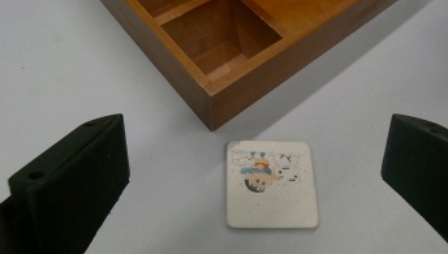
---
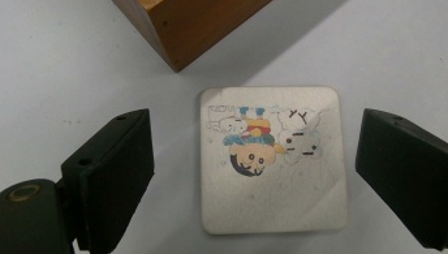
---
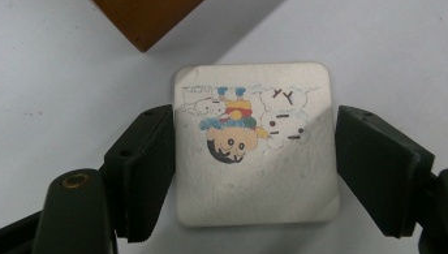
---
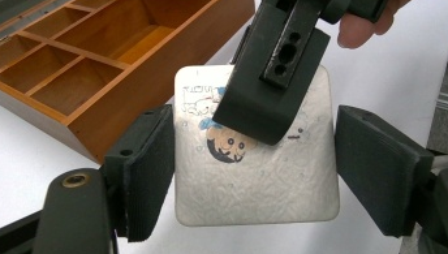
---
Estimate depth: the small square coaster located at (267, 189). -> approx. 91 millimeters
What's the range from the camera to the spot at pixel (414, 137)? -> approx. 199 millimeters
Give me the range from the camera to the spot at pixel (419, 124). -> approx. 206 millimeters
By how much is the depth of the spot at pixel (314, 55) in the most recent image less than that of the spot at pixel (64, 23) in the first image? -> 153 millimeters
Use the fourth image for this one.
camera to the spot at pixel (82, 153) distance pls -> approx. 237 millimeters
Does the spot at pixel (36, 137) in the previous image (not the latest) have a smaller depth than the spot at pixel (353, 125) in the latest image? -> no
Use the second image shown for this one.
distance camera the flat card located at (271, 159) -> approx. 113 millimeters
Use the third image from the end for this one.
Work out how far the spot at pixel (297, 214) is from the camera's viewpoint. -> approx. 110 millimeters
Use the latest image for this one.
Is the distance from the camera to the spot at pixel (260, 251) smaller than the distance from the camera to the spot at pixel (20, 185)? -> yes
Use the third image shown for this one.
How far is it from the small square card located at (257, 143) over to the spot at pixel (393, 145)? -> approx. 40 millimeters
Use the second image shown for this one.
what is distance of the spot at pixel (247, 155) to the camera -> approx. 113 millimeters
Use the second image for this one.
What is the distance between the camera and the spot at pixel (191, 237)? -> approx. 113 millimeters
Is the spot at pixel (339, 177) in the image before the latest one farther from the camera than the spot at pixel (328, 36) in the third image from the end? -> no
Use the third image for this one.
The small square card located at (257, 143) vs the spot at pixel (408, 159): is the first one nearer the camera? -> no
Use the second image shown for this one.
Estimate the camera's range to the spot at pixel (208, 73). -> approx. 123 millimeters
